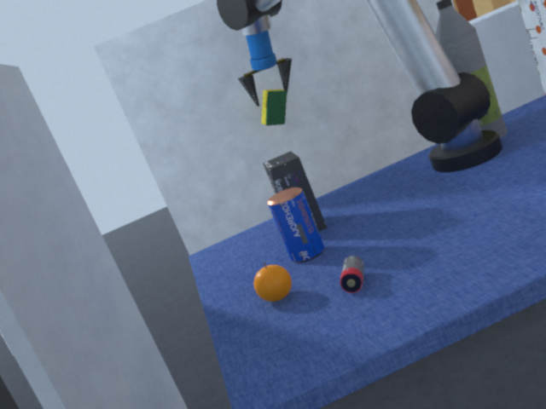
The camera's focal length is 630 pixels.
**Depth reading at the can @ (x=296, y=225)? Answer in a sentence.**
That's 1.10 m.

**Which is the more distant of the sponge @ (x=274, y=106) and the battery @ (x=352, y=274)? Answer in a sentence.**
That would be the sponge.

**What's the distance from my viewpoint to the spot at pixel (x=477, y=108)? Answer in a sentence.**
The depth is 1.26 m.

